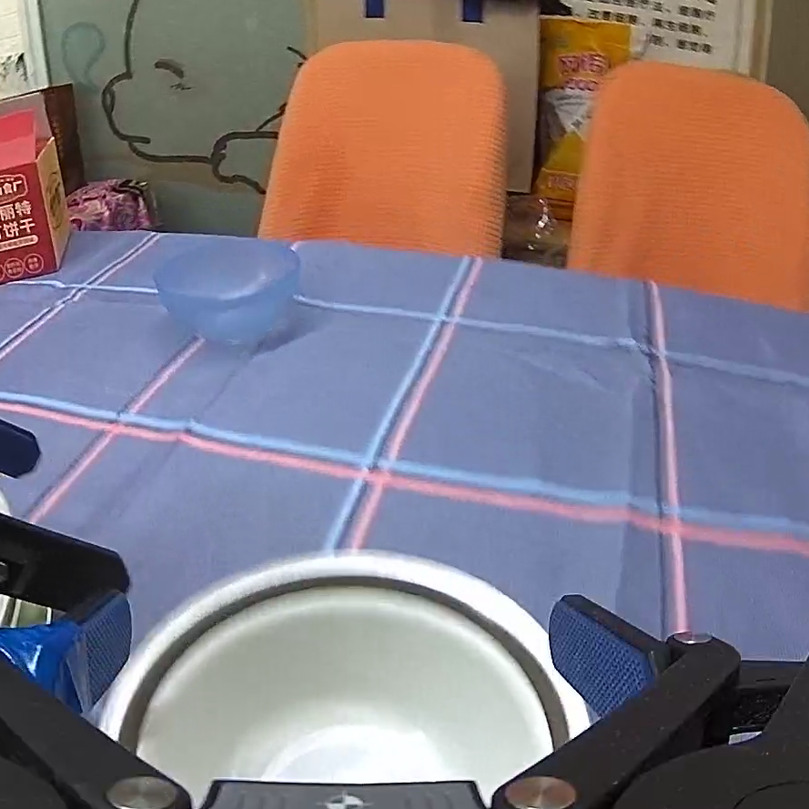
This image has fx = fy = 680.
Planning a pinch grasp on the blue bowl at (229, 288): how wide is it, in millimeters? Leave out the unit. 93
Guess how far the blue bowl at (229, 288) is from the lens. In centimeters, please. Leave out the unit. 44.0
